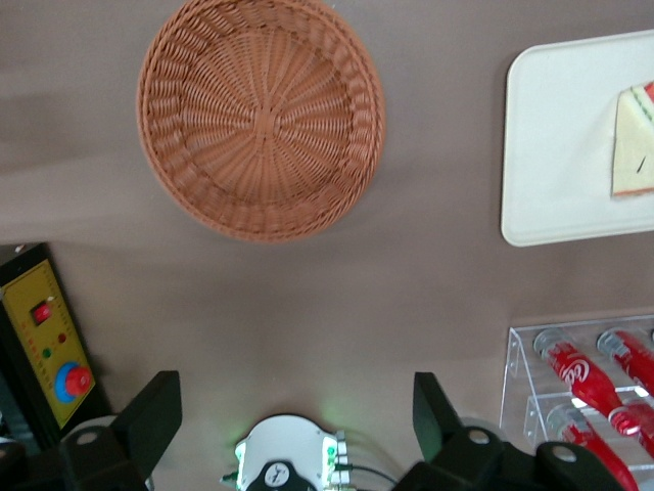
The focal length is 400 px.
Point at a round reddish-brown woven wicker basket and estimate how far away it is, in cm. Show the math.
Pixel: (262, 120)
Edges: (138, 121), (384, 121)
Apparent size = 384 − 138 = 246 px
Actual size ≈ 28.9 cm
Depth = focal length × actual size ÷ apparent size = 400 × 28.9 ÷ 246 = 47.0 cm
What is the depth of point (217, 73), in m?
0.483
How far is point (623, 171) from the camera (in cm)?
52.7
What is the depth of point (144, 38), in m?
0.479
